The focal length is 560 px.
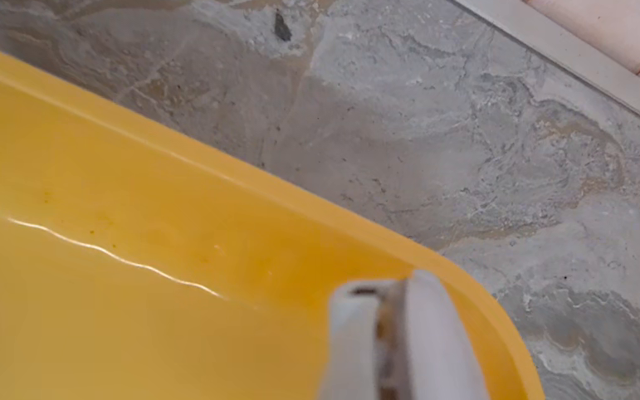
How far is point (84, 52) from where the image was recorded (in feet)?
0.694

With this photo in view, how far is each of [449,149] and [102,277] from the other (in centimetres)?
13.4

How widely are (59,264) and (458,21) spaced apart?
181 millimetres

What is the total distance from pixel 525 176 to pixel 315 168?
3.68 inches

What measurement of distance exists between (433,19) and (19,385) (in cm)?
19.7

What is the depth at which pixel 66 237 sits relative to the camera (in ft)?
0.607

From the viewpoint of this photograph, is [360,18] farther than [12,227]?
Yes

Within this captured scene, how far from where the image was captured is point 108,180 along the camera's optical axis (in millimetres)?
159

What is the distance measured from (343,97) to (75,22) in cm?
9.1

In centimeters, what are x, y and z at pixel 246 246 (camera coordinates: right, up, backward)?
(-2.0, -1.3, -17.0)

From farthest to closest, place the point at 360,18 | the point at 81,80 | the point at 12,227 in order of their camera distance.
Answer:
the point at 360,18 → the point at 81,80 → the point at 12,227

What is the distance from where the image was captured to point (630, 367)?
220mm

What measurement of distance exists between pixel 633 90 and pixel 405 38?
134 mm

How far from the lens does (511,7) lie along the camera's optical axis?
10.99 inches

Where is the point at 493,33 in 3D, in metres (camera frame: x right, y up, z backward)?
(0.081, 0.071, -0.256)

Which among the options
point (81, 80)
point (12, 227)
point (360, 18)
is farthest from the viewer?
point (360, 18)

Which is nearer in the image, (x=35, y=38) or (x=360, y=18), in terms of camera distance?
(x=35, y=38)

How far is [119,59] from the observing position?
214 mm

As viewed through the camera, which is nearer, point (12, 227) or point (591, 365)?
point (12, 227)

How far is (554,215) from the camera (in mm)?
234

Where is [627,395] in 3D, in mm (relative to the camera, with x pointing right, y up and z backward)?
(135, -79, -216)

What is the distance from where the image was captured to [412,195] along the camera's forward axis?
221 mm

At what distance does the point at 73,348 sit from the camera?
0.176 m
